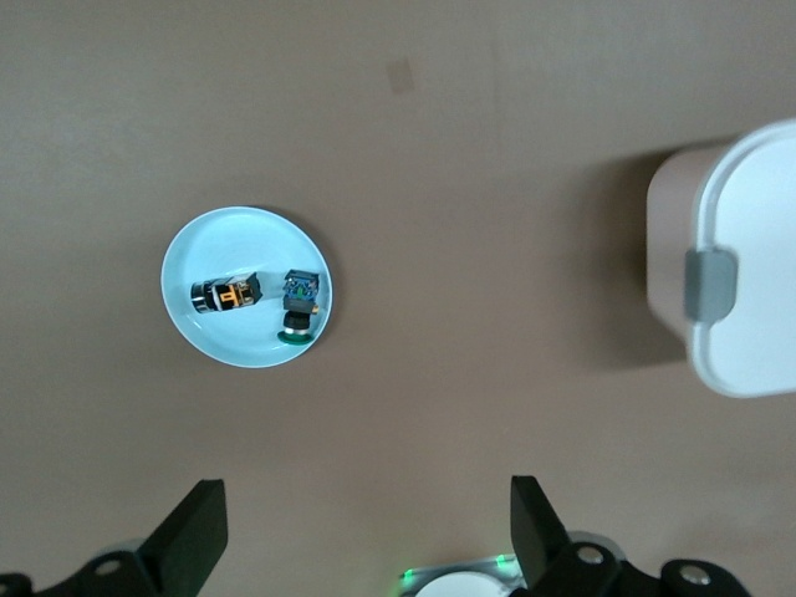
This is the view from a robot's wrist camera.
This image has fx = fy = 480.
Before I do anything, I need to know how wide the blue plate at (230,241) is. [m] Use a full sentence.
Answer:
Width-wise, the blue plate at (230,241) comes in at 0.184 meters.
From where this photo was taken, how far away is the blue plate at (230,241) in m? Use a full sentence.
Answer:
The camera sees the blue plate at (230,241) at a depth of 0.527 meters.
